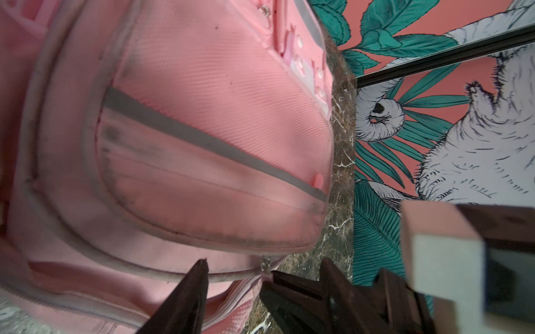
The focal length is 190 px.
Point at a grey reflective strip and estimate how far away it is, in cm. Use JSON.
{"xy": [119, 102], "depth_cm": 8.9}
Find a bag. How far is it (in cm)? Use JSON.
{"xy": [175, 157], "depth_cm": 10.5}
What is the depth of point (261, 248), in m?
0.140
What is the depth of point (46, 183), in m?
0.090
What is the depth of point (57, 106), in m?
0.090
